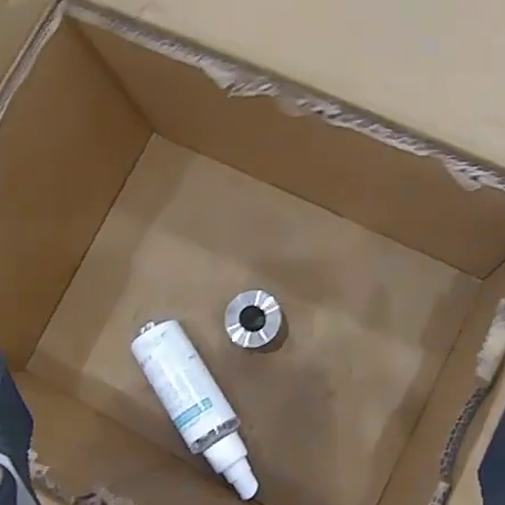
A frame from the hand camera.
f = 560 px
[request] With x increasing toward the image's left edge, which of the short metal cylinder near <256, 322> or the white tube has the larger x?
A: the short metal cylinder B: the white tube
[reply] B
[request] If the white tube is nudged a bit to the right in the camera view, does the horizontal gap between it and the short metal cylinder near <256, 322> shrink?
A: no B: yes
[reply] B
[request] Which side of the cardboard box near <342, 83> do I nudge, left or right, so it ends up farther from the middle of the image?
A: left B: right
[reply] A
